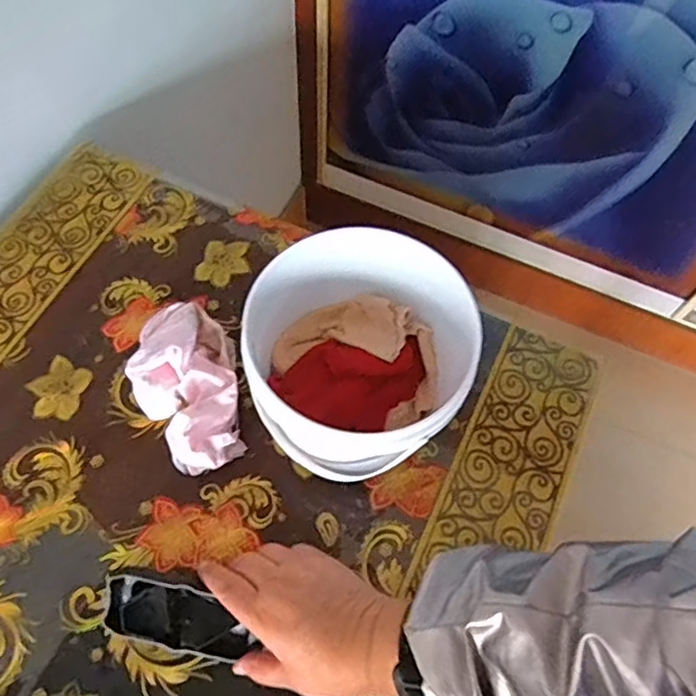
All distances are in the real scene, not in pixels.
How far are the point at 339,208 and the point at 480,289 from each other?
1.306ft

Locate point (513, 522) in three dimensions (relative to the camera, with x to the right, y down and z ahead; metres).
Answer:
(0.139, 0.147, 0.516)

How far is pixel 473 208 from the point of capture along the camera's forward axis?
1321 mm

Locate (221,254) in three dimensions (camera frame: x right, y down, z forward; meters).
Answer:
(-0.129, -0.095, 0.623)

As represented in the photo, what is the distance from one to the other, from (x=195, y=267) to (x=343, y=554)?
314 mm

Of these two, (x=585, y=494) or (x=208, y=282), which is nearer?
(x=208, y=282)

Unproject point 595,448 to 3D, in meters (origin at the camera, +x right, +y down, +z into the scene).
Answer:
(0.580, 0.234, 1.435)

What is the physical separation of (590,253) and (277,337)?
3.272 ft

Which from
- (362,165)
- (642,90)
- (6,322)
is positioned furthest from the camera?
(362,165)

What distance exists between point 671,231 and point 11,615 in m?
1.201

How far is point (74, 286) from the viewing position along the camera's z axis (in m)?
0.603

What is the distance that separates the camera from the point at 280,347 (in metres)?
0.504

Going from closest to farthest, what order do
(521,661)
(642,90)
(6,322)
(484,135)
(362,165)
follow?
(521,661)
(6,322)
(642,90)
(484,135)
(362,165)

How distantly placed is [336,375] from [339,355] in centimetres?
1.8

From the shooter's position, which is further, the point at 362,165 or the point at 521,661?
the point at 362,165

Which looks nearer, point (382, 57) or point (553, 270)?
point (382, 57)

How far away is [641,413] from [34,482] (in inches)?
51.00

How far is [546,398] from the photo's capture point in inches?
22.43

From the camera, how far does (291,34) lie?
111.0cm

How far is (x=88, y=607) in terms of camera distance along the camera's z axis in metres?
0.475

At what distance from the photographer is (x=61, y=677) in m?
0.451

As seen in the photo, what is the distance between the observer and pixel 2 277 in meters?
0.603

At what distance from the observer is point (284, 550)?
0.451m
